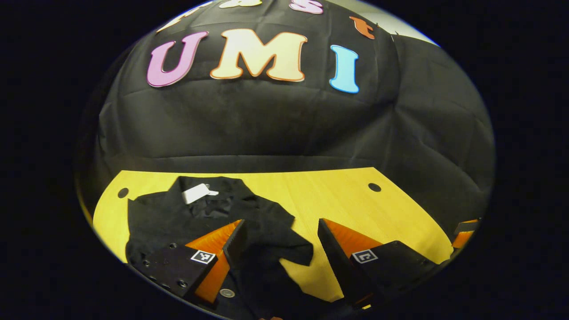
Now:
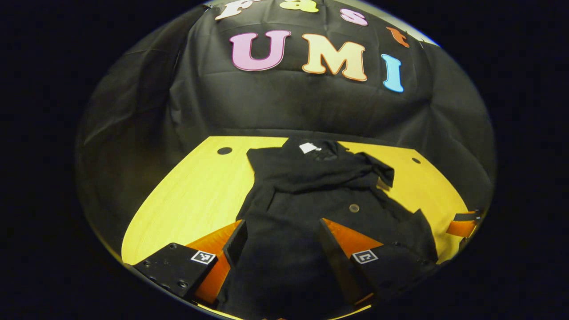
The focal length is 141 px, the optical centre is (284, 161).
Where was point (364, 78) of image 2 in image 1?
[300, 77]
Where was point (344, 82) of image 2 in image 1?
[270, 86]
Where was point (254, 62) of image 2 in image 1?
[164, 75]
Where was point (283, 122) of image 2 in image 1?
[197, 147]
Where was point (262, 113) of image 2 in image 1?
[172, 137]
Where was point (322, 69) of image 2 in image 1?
[238, 72]
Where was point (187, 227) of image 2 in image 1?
out of view
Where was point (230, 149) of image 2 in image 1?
[127, 191]
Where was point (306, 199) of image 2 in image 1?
hidden
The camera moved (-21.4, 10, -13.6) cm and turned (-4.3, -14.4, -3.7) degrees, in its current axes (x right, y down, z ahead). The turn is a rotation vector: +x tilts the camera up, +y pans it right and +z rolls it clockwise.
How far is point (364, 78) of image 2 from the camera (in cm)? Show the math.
Match in image 1: (300, 77)
Lens distortion: too large to triangulate
Depth ≈ 49.9 cm
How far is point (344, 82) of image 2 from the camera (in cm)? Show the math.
Match in image 1: (270, 86)
Lens distortion: too large to triangulate
Depth ≈ 52.5 cm
